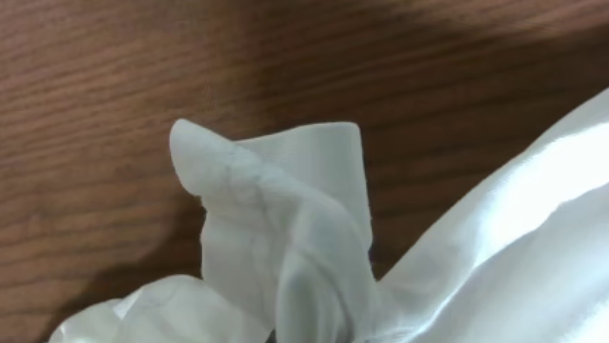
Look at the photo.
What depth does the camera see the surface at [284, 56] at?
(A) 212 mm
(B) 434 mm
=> A
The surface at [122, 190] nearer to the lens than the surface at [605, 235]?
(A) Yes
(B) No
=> B
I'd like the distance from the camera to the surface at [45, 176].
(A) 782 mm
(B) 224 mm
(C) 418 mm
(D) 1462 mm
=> B
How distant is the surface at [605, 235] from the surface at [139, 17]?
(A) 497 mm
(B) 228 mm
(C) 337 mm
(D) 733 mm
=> B
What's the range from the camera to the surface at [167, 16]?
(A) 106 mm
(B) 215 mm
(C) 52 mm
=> B
